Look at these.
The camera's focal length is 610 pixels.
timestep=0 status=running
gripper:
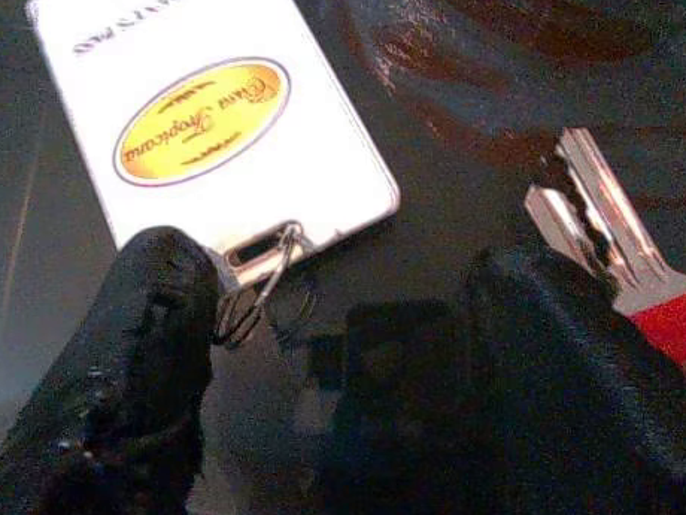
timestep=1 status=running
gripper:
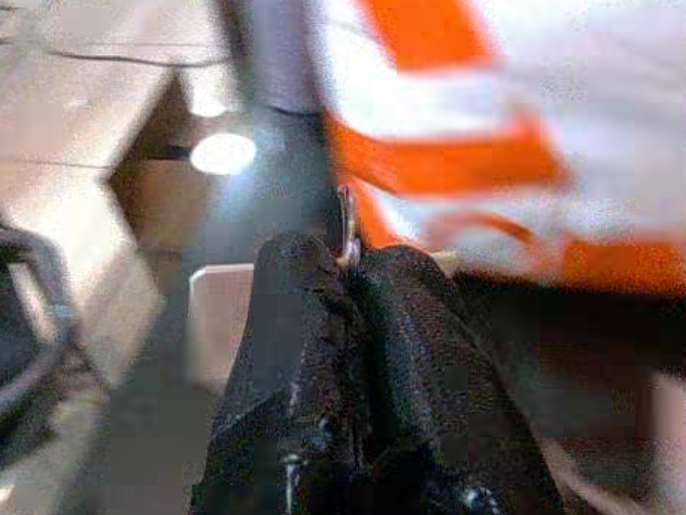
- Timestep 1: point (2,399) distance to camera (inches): 18.6
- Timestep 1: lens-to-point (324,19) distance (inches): 10.4
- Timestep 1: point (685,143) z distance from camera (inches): 8.2
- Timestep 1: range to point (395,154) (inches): 10.6
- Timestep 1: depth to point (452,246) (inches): 11.3
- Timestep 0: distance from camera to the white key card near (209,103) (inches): 5.0
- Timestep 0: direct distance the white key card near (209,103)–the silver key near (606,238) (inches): 3.3
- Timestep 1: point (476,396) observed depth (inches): 2.5
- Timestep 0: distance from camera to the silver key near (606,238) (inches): 4.4
